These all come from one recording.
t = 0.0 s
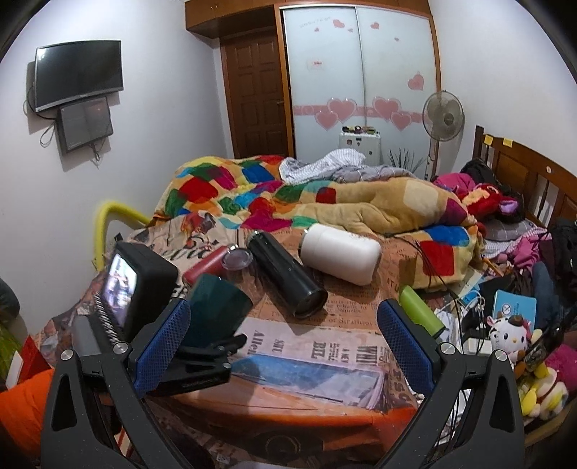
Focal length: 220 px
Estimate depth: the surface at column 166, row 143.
About 1.705 meters.
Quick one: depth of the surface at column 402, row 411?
About 0.197 meters.
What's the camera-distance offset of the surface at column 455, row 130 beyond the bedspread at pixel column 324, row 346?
About 0.909 meters.
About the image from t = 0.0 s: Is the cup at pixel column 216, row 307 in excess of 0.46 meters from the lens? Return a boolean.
False
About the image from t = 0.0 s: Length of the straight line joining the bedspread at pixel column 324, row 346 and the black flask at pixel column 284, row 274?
About 0.131 meters.
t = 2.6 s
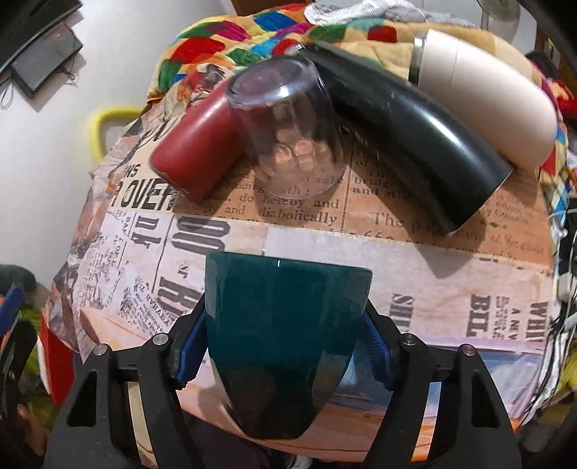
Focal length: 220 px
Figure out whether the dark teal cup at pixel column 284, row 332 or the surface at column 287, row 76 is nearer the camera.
The dark teal cup at pixel column 284, row 332.
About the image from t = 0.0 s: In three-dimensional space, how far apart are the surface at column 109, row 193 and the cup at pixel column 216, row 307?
About 1.509 meters.
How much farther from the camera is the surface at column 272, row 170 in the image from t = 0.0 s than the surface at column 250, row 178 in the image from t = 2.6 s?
0.967 meters.
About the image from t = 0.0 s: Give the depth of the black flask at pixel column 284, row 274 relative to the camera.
About 0.354 meters.
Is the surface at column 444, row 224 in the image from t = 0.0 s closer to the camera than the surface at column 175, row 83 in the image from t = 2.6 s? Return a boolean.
False
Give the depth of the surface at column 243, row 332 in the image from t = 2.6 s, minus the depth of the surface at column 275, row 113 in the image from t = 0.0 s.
-2.431 meters.
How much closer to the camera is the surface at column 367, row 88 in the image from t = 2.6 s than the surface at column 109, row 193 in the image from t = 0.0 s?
1.061 meters.
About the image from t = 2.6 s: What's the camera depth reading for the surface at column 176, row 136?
About 0.143 meters.
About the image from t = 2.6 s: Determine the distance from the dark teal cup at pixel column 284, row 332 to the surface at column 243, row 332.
About 0.013 meters.
